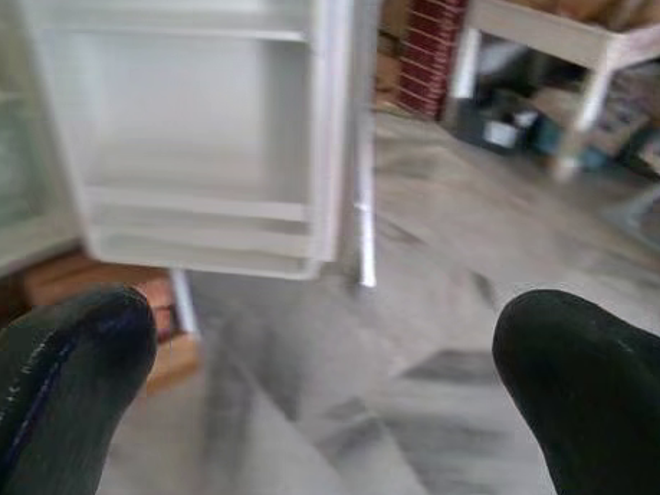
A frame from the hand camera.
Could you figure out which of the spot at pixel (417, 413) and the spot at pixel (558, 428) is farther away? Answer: spot at pixel (417, 413)
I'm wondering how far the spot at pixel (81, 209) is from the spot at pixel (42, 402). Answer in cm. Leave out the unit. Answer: 82.9
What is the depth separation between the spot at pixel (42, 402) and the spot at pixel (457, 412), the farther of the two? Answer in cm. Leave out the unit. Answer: 96.4
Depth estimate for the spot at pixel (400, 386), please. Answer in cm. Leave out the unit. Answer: 106.5
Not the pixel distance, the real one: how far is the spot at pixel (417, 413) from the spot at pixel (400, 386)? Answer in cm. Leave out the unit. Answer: 6.3
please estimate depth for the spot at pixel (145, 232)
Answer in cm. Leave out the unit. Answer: 83.3
